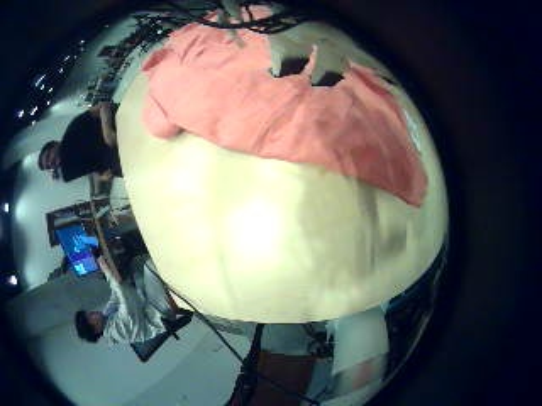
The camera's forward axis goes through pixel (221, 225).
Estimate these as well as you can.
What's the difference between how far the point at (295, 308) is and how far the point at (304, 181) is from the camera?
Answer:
3.6 cm
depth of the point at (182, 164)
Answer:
17.5 cm
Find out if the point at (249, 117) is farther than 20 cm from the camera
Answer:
no
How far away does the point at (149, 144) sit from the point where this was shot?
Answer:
20.6 cm
